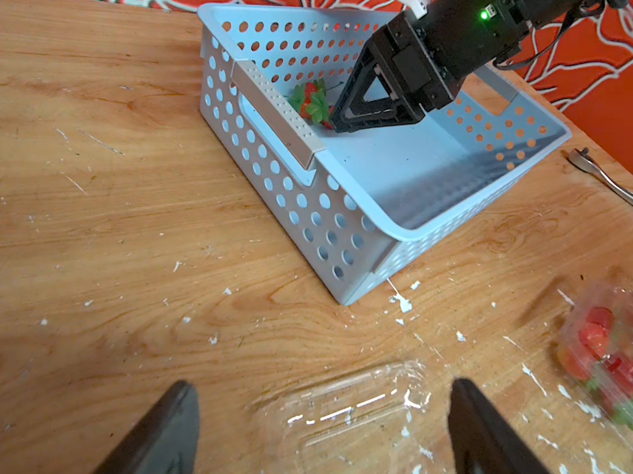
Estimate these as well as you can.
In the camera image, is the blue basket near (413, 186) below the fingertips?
No.

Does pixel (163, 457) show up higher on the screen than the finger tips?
No.

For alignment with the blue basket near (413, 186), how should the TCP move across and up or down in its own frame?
Right by 8.4 cm, down by 7.3 cm.

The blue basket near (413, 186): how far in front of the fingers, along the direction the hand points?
25.2 cm.

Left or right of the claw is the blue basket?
Right.

